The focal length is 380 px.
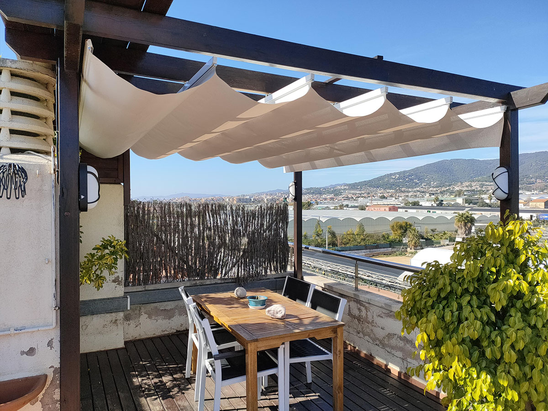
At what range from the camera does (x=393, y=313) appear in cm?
412

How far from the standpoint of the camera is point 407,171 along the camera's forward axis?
41719 millimetres

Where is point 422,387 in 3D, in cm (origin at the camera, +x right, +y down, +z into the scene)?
(150, 184, 381)

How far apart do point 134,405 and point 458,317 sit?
2929mm

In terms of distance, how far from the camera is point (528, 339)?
211 cm

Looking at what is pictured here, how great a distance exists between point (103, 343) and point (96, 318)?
1.14 ft

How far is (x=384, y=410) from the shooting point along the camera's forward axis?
11.1ft

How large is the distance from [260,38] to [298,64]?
0.95 feet

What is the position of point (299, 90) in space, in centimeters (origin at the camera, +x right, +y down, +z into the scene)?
(16, -75, 245)

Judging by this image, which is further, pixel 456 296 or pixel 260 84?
pixel 260 84

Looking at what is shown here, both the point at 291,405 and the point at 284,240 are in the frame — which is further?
the point at 284,240

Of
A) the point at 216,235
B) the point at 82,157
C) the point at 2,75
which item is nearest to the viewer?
the point at 2,75

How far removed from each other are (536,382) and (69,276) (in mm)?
2824

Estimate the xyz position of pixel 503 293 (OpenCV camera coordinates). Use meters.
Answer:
(1.35, 0.52, 2.21)

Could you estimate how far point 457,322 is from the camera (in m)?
2.41

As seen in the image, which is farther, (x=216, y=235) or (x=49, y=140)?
(x=216, y=235)

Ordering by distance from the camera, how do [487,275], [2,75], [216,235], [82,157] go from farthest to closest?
1. [216,235]
2. [82,157]
3. [2,75]
4. [487,275]

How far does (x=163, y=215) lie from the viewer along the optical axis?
18.1ft

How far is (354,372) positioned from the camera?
4.21m

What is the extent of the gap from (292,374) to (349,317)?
1.12 m

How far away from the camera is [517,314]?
7.18 ft

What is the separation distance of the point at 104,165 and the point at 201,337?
2808mm

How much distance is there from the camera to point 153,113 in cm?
260
